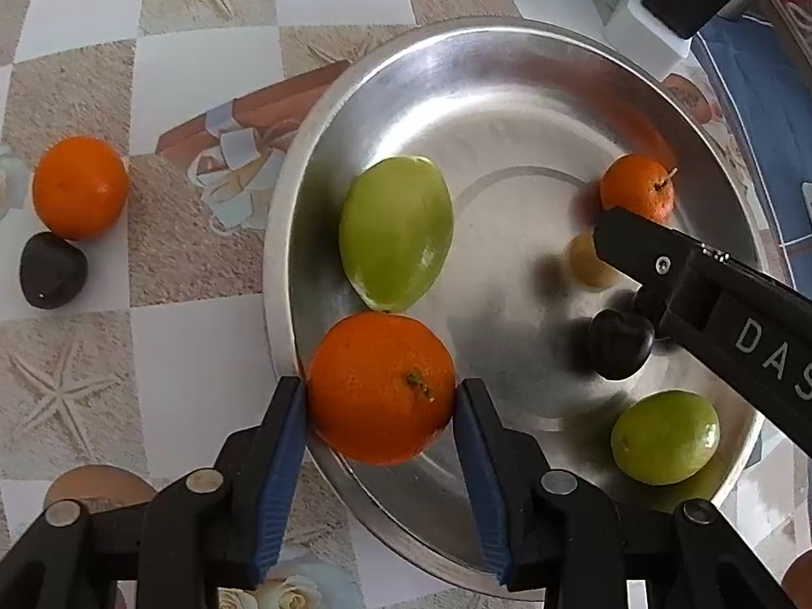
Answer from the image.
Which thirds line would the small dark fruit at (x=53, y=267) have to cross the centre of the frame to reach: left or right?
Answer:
right
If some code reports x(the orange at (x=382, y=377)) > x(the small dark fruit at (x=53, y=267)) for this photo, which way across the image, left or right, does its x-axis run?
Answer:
right
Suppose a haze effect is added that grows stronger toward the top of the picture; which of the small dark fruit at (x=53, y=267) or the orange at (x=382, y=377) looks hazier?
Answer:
the small dark fruit
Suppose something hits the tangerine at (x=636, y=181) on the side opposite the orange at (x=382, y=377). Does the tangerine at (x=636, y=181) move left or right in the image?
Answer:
left
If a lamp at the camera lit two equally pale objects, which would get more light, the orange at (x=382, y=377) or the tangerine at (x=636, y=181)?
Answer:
the orange
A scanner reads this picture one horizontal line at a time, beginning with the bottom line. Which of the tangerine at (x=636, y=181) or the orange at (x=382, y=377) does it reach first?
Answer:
the orange
